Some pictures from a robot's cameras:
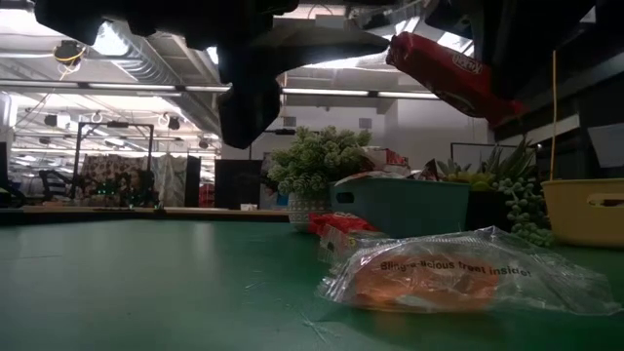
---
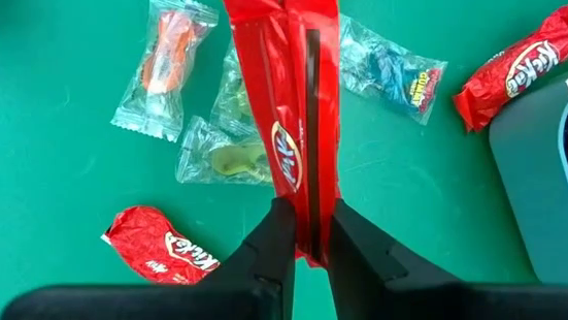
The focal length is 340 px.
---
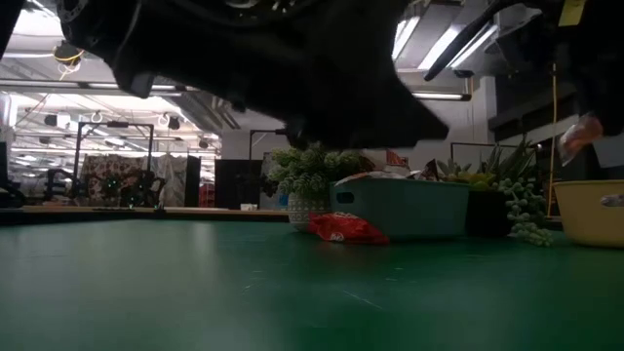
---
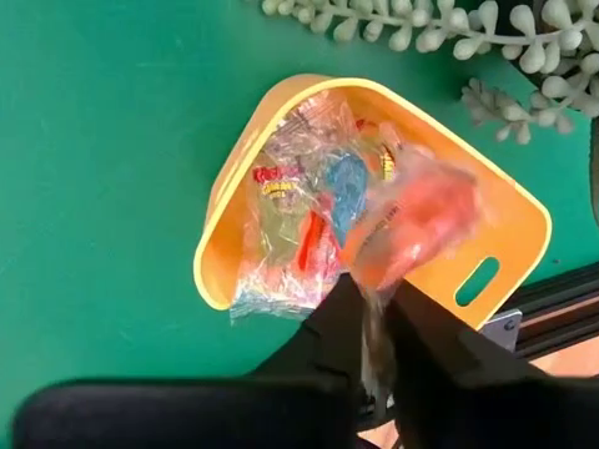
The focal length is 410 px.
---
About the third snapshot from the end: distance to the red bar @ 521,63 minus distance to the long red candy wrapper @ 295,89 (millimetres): 106
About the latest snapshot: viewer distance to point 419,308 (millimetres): 77
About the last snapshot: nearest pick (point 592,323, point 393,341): point 393,341
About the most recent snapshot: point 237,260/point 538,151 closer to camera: point 237,260
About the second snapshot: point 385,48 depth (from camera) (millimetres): 195
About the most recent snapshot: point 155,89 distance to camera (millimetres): 170
